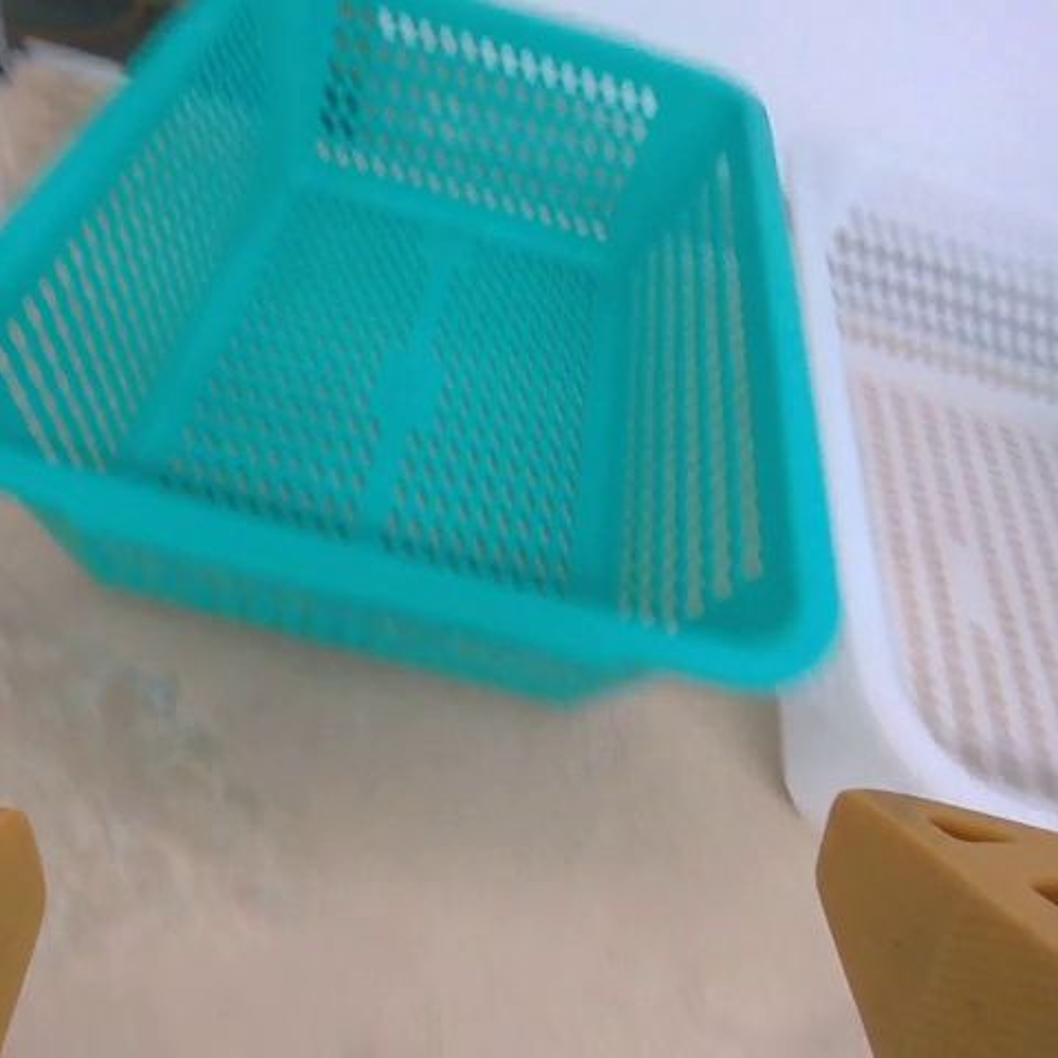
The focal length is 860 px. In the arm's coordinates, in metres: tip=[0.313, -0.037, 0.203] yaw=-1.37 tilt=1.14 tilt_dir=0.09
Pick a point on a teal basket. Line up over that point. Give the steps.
Teal basket: pixel (382, 342)
Spot straight below the gripper: below the picture
Error right in the picture: about 0.021 m
Error up in the picture: about 0.293 m
Picture right, in the arm's axes = (cos(yaw), sin(yaw)) = (cos(-1.37), sin(-1.37)) = (0.199, -0.980)
Picture up, in the arm's axes = (-sin(yaw), cos(yaw)) = (0.980, 0.199)
Move = error right * picture right + error up * picture up = 0.021 * (0.199, -0.980) + 0.293 * (0.980, 0.199) = (0.291, 0.038) m
Goal = tip + move = (0.313, -0.037) + (0.291, 0.038) = (0.604, 0.001) m
Length of the move = sqrt(0.291^2 + 0.038^2) = 0.293 m
Lined up before the move (within 0.02 m)? 0.293 >= 0.02, so no
